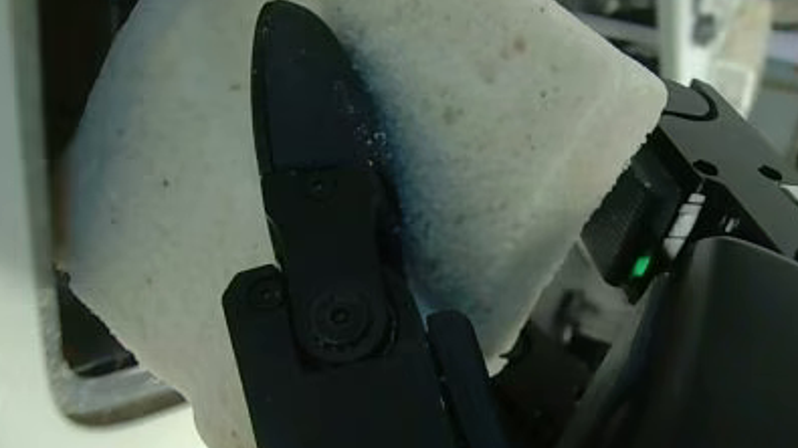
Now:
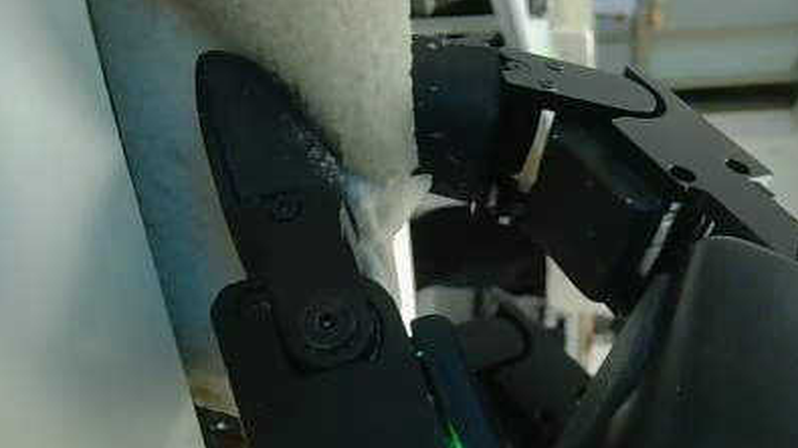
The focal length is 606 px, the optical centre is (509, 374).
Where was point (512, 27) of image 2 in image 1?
[670, 46]
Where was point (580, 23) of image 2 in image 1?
[748, 62]
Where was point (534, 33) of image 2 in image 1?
[692, 59]
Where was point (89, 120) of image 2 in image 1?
out of view
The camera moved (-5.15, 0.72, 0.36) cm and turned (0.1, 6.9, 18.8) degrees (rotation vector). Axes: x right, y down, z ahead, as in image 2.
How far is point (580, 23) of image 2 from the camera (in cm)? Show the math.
Match in image 1: (748, 62)
Lens distortion: small
With the camera's turn undone = (748, 62) rotated by (-0.1, -6.9, -18.8) degrees = (560, 25)
Disparity in x = 560 - 580 = -20 px
Pixels from centre = 560 - 509 = 51 px
Depth = (focal length * move right - pixels from centre * move ahead) / disparity = (606 * (-5.15) - 51 * 0.36) / (-20) = (-3120.9 - 18.36) / (-20) = -3139.26 / (-20) = 157.0 cm
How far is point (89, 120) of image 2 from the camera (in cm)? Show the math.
Match in image 1: out of view, so can't triangulate
Depth by eye ≈ 7.6 cm
